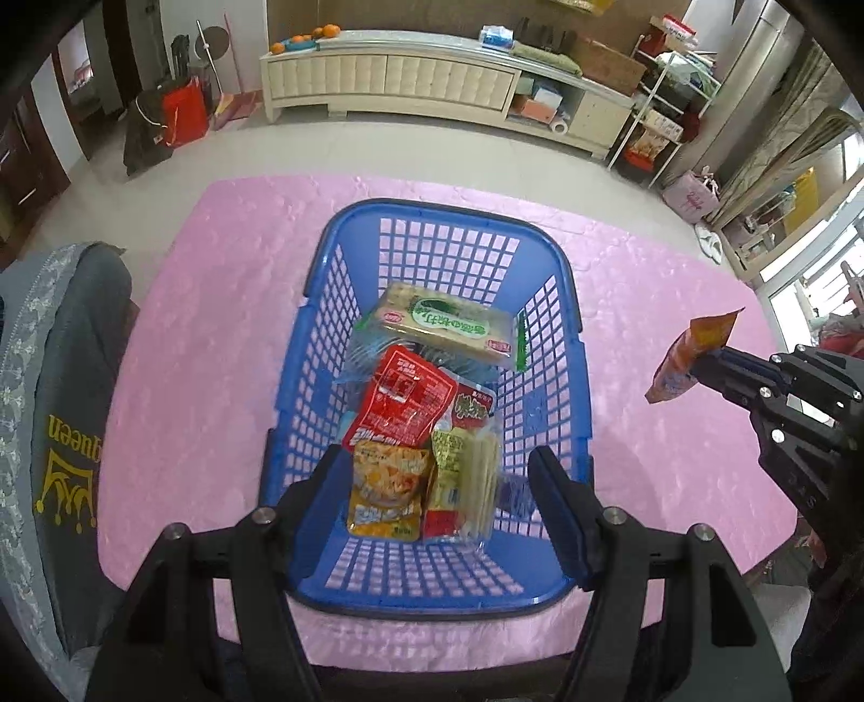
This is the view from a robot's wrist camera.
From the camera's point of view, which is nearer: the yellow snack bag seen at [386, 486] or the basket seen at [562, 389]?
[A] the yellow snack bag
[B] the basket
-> [B] the basket
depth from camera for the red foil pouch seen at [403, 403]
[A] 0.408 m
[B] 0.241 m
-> [B] 0.241 m
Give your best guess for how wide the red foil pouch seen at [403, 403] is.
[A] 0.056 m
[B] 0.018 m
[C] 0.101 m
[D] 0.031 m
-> [A] 0.056 m
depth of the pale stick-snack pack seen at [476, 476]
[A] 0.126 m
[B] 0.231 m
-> [B] 0.231 m
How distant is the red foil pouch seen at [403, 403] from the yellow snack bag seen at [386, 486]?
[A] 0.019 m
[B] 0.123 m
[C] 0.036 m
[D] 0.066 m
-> [D] 0.066 m
